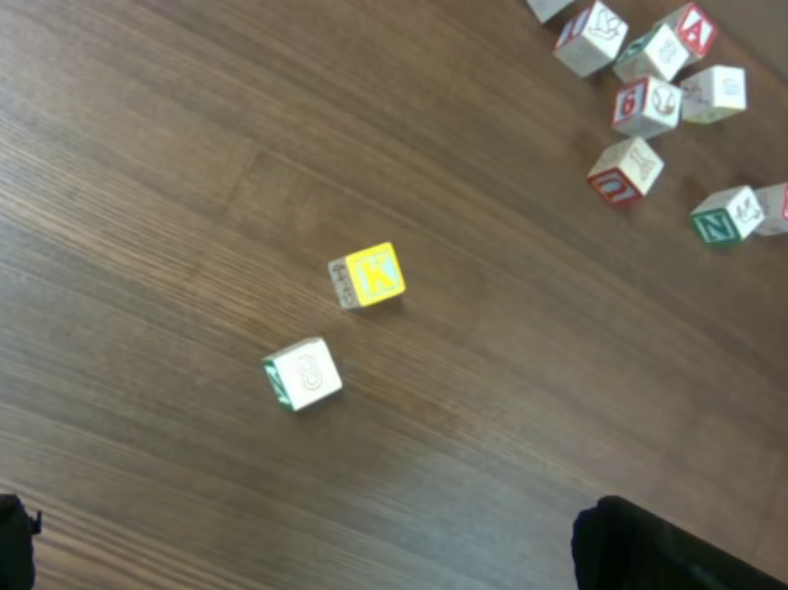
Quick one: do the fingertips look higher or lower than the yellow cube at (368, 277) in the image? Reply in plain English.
In the image, the fingertips appear lower than the yellow cube at (368, 277).

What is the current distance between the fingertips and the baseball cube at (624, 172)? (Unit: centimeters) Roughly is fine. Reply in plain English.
roughly 38 centimeters

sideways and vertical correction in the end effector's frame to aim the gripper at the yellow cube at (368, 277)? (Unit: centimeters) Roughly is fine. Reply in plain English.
The sideways and vertical offset from the gripper's axis to the yellow cube at (368, 277) is 3 centimeters right and 5 centimeters down.

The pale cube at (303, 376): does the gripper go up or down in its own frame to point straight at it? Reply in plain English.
To aim directly at the pale cube at (303, 376), the end effector must shift, in its own frame, down.

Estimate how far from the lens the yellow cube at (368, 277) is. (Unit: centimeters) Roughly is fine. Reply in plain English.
Approximately 32 centimeters.

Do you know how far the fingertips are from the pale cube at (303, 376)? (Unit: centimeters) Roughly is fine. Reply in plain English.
21 centimeters in a straight line.

